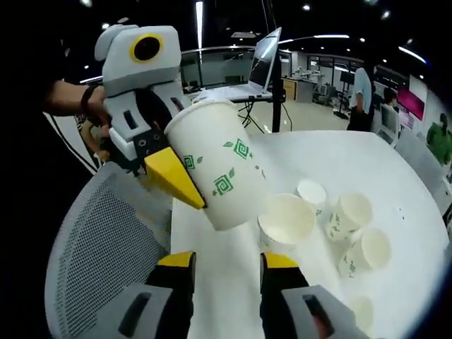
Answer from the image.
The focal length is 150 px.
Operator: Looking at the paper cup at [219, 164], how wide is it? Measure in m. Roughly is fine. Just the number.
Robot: 0.04
